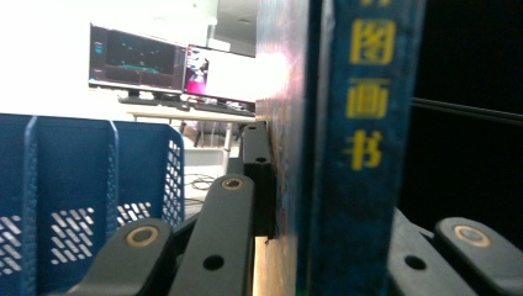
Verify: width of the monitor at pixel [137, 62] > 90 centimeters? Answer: Nope.
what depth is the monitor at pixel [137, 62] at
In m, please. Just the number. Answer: 1.715
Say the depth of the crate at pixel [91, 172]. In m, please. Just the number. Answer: 0.382
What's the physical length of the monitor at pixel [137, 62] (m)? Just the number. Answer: 0.595
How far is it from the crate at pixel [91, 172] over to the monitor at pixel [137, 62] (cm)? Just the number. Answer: 155.8
